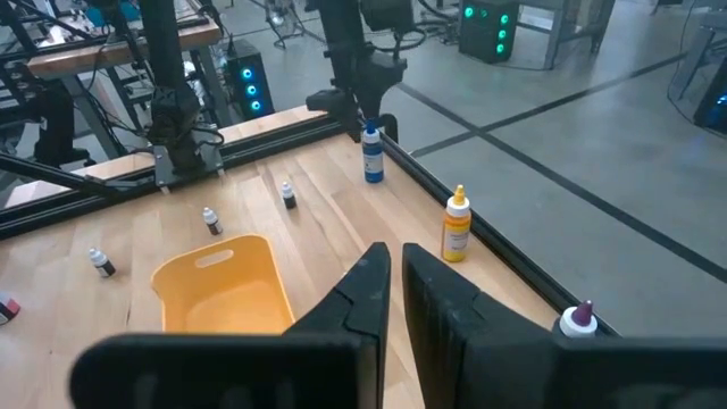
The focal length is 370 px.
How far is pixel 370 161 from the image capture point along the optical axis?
2.126ft

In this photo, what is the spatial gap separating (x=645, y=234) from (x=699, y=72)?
1525mm

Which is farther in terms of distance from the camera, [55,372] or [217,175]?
[217,175]

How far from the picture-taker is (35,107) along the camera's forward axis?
178.7 centimetres

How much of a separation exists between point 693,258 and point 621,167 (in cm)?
65.4

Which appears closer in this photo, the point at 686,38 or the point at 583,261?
the point at 583,261

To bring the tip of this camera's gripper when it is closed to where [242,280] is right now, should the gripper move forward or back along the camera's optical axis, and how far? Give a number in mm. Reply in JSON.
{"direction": "forward", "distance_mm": 389}

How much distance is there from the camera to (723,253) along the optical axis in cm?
145.6

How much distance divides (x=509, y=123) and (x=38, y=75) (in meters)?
2.53

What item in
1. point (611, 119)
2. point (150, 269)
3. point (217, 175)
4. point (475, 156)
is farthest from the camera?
point (611, 119)

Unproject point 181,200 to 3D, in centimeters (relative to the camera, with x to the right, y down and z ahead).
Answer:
(-33.4, -0.7, 68.3)

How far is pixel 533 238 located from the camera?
162.0cm

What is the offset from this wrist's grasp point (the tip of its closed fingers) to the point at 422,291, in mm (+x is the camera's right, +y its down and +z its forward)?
(3, 1, -25)

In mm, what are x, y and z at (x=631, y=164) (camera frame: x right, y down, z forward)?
(1449, -214, 1967)

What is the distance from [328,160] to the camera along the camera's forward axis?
74.6 cm

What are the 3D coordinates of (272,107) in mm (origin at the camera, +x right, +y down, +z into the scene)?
(-711, -770, 2944)

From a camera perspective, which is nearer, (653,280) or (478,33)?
(653,280)

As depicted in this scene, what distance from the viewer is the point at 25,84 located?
65.49 inches

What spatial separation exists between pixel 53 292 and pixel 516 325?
673mm

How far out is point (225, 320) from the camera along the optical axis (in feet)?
1.52

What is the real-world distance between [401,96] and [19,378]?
2.85 metres

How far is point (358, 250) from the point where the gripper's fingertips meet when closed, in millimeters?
440

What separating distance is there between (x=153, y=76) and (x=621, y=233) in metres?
1.80

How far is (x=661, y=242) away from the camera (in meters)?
1.53

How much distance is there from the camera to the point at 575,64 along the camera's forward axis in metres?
3.14

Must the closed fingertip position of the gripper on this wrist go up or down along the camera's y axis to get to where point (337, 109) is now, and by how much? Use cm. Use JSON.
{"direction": "up", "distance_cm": 15.4}

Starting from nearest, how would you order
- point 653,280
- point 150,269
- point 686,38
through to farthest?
point 150,269 < point 653,280 < point 686,38
